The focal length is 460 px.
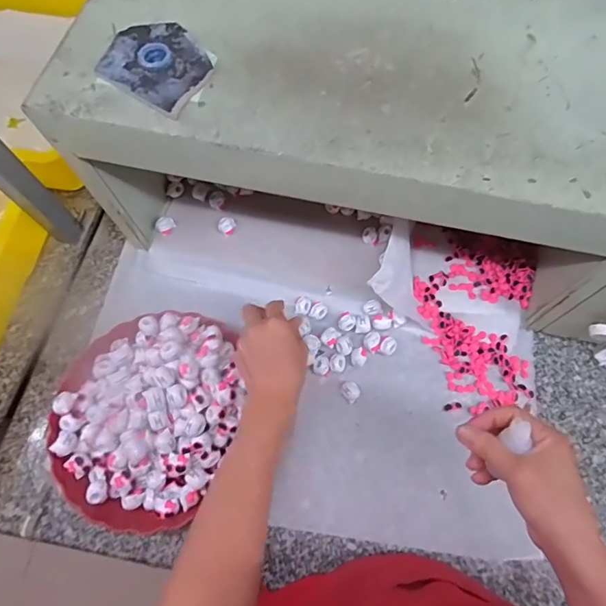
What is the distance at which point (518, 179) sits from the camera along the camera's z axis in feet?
1.233

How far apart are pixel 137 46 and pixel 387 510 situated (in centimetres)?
57.3

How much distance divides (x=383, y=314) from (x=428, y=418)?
0.484 ft

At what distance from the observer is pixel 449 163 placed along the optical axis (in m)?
0.383

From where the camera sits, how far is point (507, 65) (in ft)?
1.368

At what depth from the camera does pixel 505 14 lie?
444 mm

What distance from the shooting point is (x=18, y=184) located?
0.555 meters

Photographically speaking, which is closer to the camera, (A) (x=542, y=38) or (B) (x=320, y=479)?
(A) (x=542, y=38)

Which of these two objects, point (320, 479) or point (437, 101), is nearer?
point (437, 101)

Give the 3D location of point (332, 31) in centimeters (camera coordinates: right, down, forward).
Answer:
(3.1, -27.2, 43.6)

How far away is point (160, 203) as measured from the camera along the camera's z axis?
690 mm

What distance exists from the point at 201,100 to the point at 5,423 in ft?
1.603

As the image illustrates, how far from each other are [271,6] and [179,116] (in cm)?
16.7

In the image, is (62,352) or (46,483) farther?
(62,352)

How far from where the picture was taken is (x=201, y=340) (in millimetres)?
583

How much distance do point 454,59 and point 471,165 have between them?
5.06 inches

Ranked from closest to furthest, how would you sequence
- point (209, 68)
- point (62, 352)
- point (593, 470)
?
point (209, 68) < point (593, 470) < point (62, 352)

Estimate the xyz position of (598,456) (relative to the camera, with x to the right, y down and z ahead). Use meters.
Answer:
(0.376, 0.194, 0.567)

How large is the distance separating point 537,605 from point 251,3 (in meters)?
0.728

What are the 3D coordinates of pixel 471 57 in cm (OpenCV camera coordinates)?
(16.9, -24.5, 42.6)

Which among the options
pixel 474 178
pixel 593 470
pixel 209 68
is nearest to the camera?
pixel 474 178

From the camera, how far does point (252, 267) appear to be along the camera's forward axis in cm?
67.0

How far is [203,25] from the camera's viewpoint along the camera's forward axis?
1.479 ft
